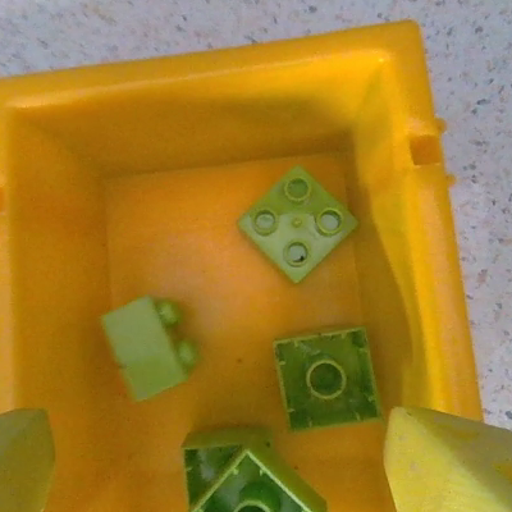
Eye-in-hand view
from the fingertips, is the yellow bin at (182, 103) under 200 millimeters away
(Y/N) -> Y
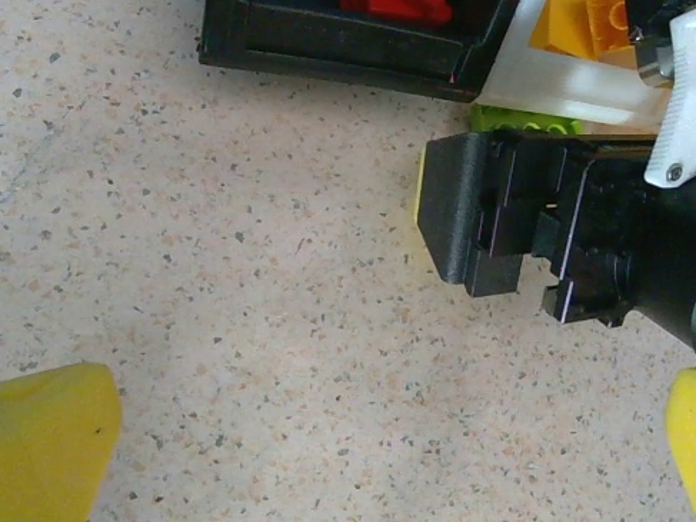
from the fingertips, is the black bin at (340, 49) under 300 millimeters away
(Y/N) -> Y
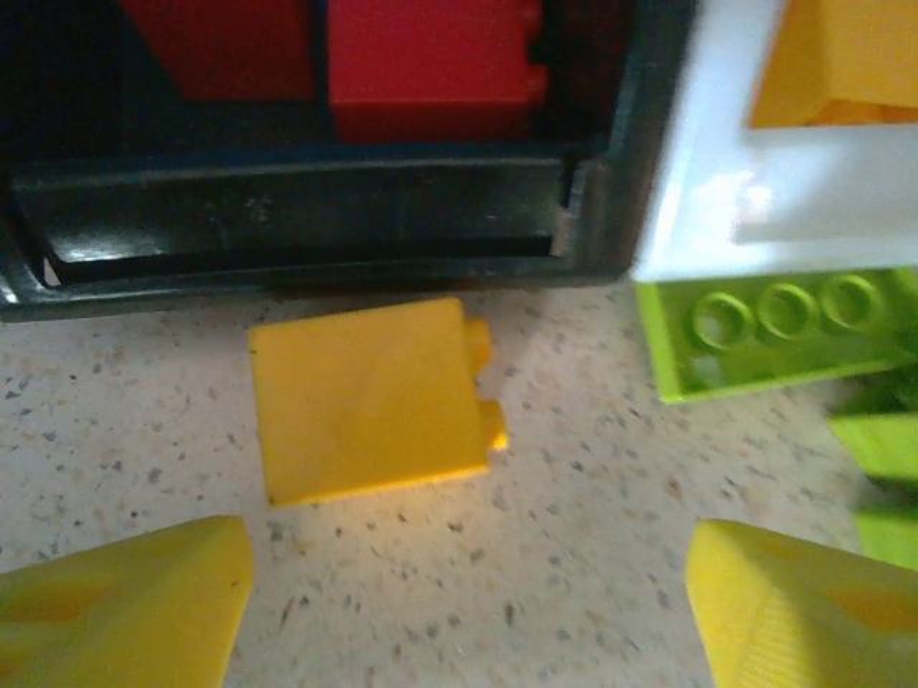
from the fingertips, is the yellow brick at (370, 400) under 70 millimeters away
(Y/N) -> Y
